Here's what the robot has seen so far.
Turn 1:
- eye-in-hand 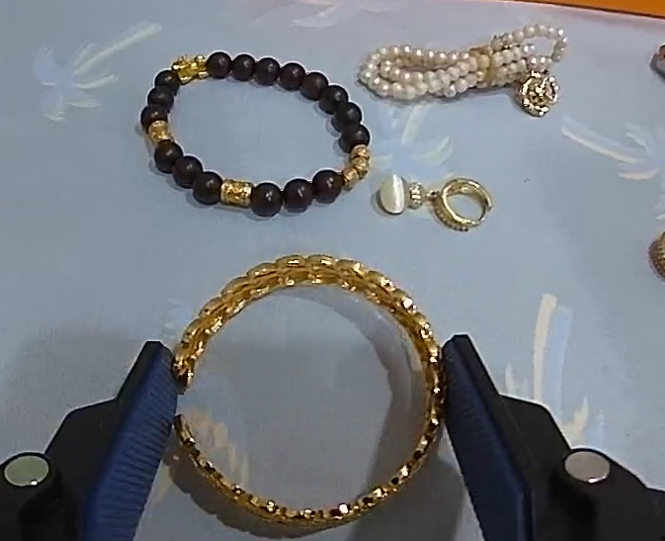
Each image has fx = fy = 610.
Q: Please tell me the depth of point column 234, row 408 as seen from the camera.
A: approx. 12.9 cm
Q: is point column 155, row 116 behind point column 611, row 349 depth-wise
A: yes
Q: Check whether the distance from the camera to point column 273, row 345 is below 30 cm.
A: yes
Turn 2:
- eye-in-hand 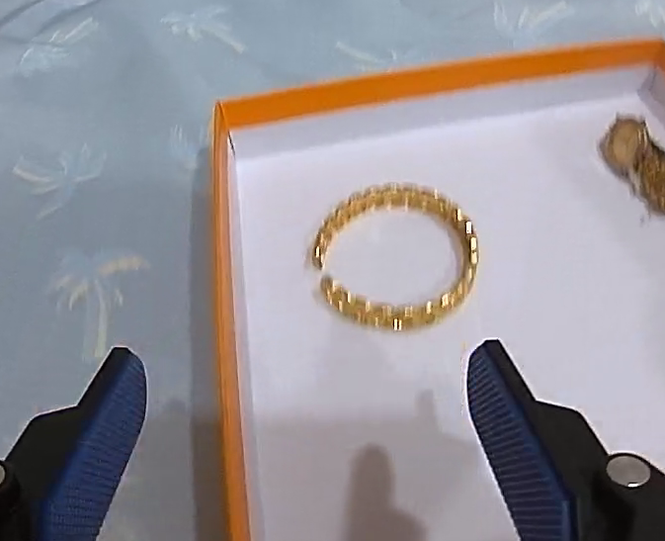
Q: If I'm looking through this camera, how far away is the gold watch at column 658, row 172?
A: approx. 22.0 cm
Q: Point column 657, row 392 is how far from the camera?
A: approx. 16.7 cm
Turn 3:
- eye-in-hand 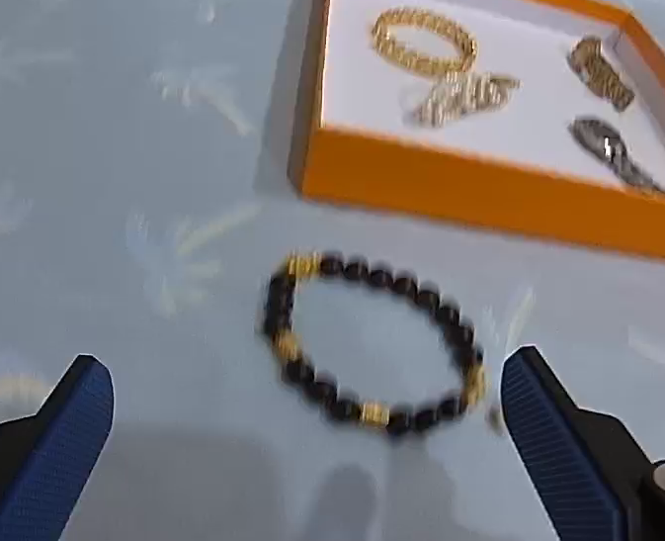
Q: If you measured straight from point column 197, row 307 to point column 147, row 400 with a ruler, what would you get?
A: approx. 3.4 cm
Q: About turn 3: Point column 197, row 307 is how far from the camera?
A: approx. 17.6 cm
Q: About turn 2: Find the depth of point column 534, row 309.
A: approx. 19.2 cm
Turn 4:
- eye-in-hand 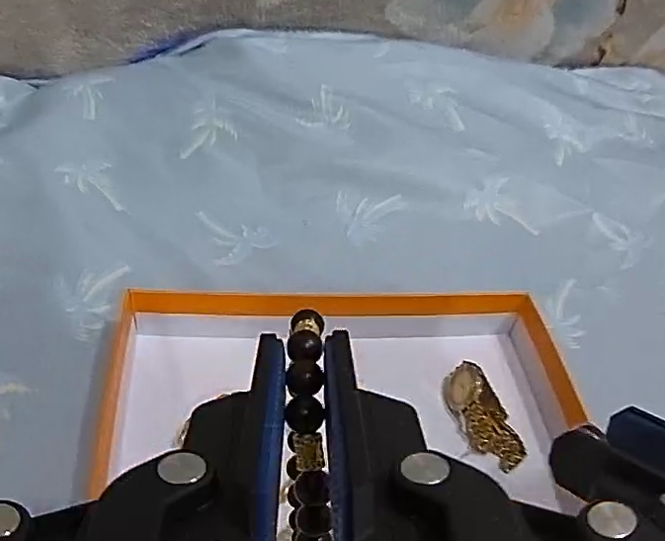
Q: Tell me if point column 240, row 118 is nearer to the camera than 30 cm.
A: no
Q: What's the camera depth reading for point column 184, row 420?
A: approx. 26.4 cm
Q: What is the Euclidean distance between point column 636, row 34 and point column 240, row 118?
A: approx. 37.8 cm
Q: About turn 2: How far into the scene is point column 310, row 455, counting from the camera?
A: approx. 16.7 cm
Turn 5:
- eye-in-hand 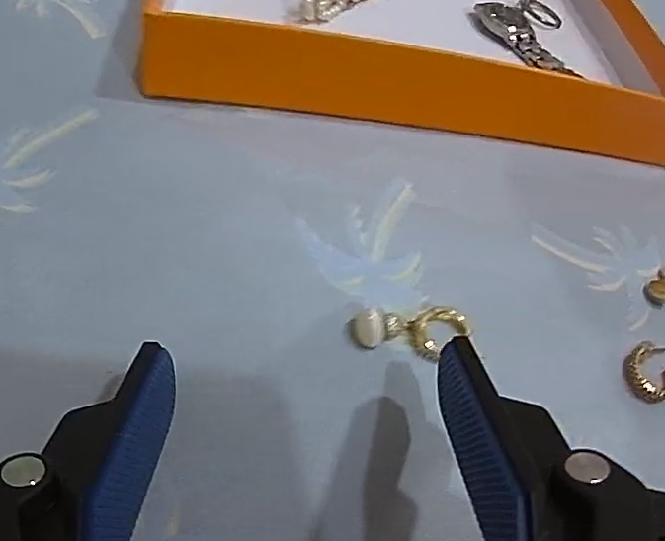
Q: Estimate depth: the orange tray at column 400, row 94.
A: approx. 18.7 cm
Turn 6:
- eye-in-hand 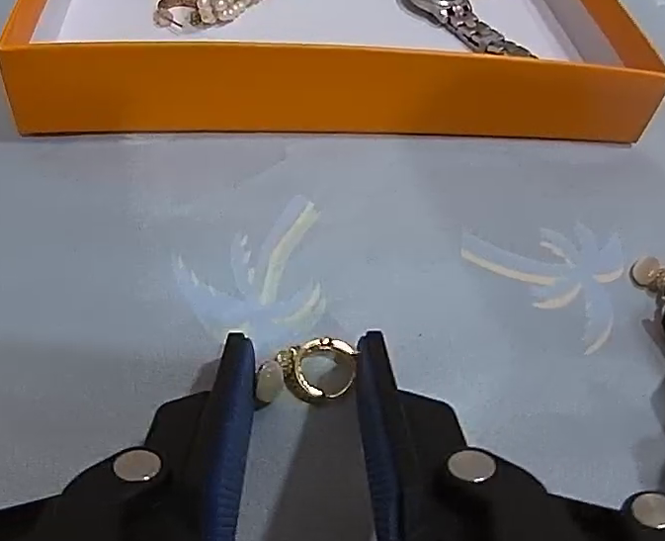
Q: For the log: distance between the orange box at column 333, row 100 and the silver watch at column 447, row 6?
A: approx. 8.5 cm
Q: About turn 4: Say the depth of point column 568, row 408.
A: approx. 26.7 cm
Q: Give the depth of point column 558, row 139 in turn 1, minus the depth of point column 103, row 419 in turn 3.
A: 6.9 cm
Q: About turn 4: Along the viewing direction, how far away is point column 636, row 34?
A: approx. 48.9 cm
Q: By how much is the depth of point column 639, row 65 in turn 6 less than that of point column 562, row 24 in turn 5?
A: 8.5 cm
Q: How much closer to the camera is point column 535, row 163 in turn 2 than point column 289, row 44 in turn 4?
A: 20.5 cm
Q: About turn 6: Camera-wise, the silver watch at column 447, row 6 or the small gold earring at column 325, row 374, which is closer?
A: the small gold earring
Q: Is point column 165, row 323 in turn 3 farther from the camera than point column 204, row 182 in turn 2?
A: no
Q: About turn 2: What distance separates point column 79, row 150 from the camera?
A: approx. 26.7 cm
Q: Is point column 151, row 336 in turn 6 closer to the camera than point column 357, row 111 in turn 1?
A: yes
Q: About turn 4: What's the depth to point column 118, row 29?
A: approx. 42.5 cm
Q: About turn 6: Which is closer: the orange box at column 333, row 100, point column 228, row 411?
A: point column 228, row 411
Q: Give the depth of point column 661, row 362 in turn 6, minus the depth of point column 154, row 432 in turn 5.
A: 4.2 cm
